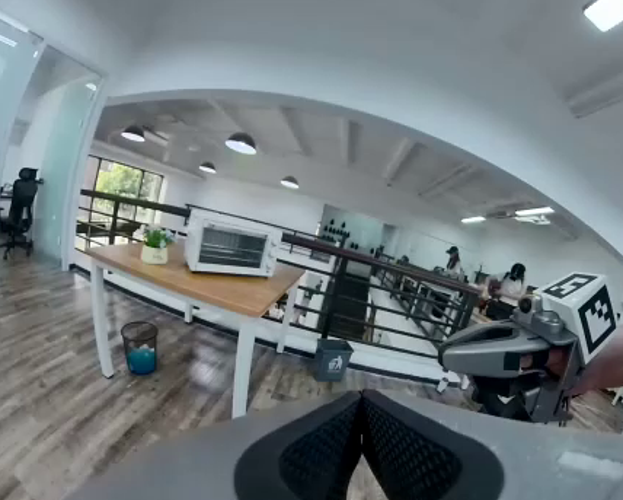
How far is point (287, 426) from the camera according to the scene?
0.215 feet

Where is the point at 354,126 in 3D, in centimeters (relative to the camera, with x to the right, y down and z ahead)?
(83.8, -274.1, 450.8)

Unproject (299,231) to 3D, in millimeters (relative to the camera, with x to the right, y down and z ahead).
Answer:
(-397, -600, 7071)

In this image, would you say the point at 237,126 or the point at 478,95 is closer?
the point at 478,95

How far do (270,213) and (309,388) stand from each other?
6151mm

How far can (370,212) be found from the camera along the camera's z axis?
641.3 cm

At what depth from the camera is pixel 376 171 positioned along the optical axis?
6.084 meters

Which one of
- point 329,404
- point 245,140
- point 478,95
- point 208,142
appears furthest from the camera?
point 208,142

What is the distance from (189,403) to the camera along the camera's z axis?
45.01 inches

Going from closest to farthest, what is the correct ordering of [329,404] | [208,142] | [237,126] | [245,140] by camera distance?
[329,404], [245,140], [237,126], [208,142]

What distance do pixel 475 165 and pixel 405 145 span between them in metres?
2.890

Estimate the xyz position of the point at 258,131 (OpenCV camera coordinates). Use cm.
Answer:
(-152.5, -321.0, 583.9)

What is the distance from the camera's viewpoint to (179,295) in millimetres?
877

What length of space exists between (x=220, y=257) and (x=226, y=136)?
6.160 meters

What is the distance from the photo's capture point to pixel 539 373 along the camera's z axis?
0.382ft

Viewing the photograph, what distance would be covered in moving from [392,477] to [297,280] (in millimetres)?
1484

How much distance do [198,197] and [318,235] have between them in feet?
13.696

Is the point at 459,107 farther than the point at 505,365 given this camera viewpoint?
Yes

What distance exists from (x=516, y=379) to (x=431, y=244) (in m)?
6.871

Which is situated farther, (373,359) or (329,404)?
(373,359)

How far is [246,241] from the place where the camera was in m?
1.160

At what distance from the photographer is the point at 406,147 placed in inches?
170.59

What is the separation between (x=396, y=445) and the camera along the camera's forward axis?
0.060m
